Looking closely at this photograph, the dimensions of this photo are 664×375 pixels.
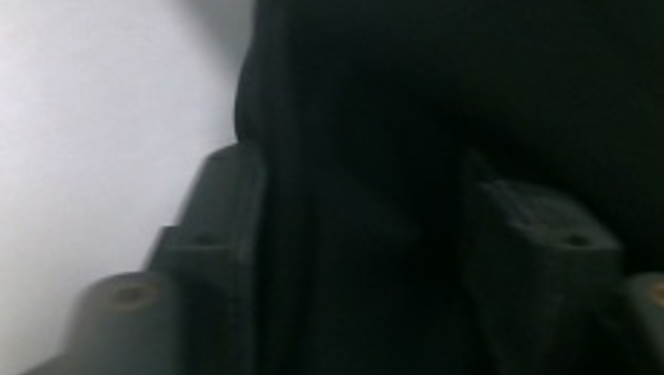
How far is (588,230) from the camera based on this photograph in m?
0.078

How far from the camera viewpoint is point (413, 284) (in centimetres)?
9.7

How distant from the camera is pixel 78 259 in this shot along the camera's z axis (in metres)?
0.112

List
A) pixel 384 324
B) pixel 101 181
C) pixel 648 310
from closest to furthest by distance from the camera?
pixel 648 310
pixel 384 324
pixel 101 181

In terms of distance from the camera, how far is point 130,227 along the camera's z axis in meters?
0.116

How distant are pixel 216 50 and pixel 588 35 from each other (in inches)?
2.95

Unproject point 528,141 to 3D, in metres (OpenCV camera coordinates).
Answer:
(0.032, -0.008, 0.103)

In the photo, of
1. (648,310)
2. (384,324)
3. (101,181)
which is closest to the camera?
(648,310)

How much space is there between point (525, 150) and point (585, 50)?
0.029 m

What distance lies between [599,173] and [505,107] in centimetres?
1.8

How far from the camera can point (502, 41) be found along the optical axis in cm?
11.5

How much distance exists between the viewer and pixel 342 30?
4.51 inches

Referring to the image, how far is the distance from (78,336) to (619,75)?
0.101 m

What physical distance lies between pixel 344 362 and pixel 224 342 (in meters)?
0.025

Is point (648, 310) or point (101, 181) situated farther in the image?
point (101, 181)

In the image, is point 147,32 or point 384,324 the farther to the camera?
point 147,32

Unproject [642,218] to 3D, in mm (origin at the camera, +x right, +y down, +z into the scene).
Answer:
(49, 5, 100)

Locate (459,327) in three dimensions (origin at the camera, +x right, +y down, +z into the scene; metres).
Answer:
(0.019, 0.021, 0.095)

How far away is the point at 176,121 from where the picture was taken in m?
0.125

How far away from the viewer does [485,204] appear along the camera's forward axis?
9.0 cm

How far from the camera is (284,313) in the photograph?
0.091m

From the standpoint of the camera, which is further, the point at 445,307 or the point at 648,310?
the point at 445,307

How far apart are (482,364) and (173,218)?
60mm
